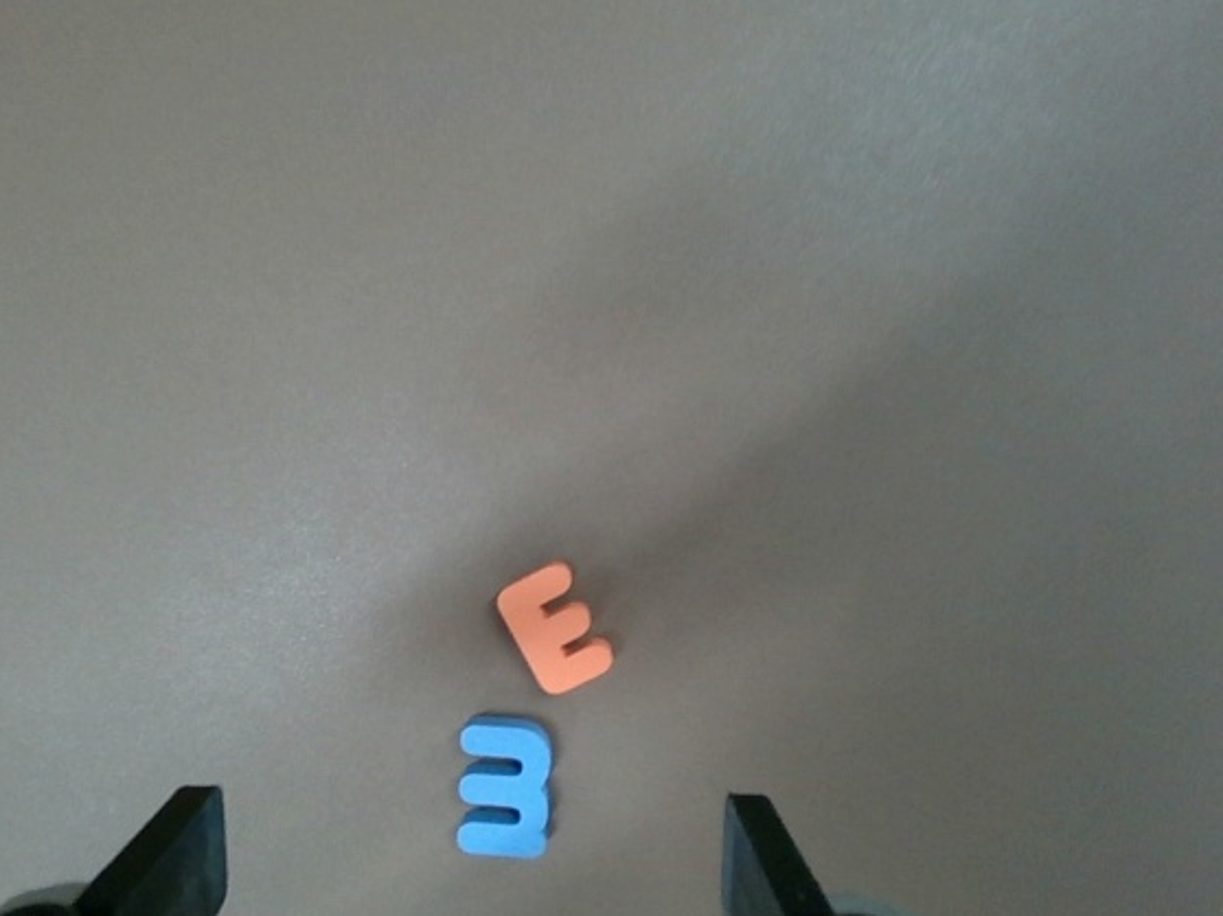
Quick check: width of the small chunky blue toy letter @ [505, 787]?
2.4 cm
